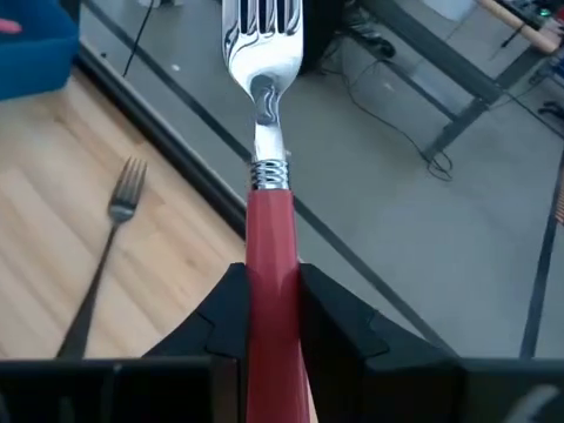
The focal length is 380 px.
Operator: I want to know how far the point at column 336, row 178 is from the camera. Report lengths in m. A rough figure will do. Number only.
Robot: 1.98
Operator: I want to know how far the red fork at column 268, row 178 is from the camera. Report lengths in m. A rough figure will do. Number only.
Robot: 0.11
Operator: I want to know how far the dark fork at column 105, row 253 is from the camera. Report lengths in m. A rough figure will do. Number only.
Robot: 0.31
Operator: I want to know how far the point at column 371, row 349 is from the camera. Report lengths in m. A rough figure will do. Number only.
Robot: 0.06
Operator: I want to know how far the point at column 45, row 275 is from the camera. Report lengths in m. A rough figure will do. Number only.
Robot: 0.28
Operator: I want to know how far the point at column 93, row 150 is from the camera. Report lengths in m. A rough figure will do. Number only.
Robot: 0.37
